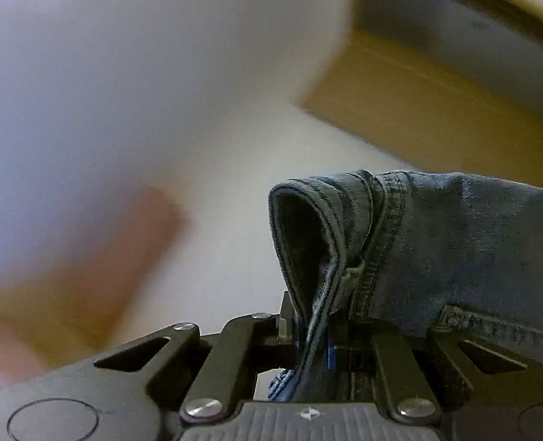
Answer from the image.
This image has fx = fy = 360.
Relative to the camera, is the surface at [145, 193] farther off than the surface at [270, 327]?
Yes.
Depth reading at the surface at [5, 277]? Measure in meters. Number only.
1.79
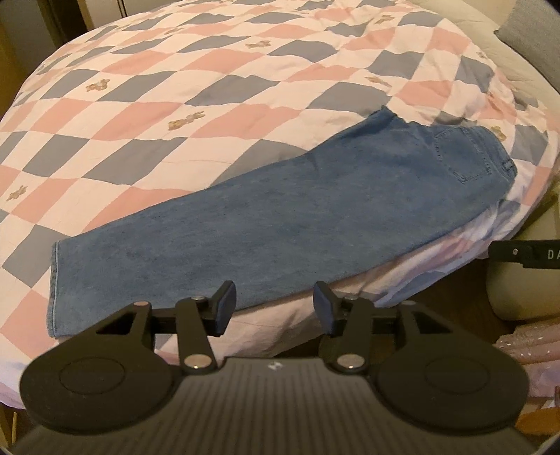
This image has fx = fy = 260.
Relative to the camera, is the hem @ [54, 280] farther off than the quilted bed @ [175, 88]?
No.
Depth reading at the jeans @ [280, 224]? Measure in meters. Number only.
0.37
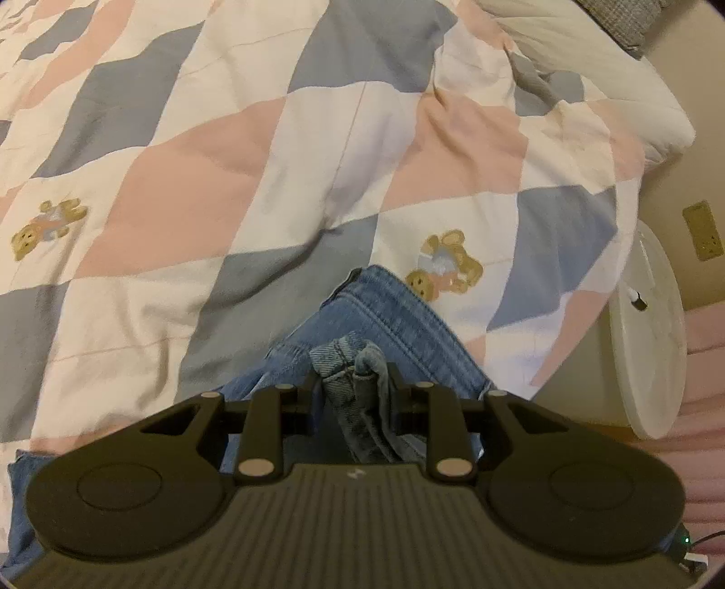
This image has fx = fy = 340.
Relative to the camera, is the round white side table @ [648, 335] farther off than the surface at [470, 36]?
Yes.
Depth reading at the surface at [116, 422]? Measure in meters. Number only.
0.19
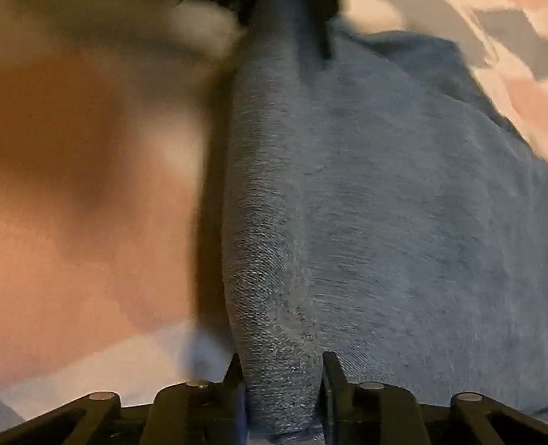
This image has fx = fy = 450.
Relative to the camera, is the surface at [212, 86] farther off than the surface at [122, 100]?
Yes.
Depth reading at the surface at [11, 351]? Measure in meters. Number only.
0.11
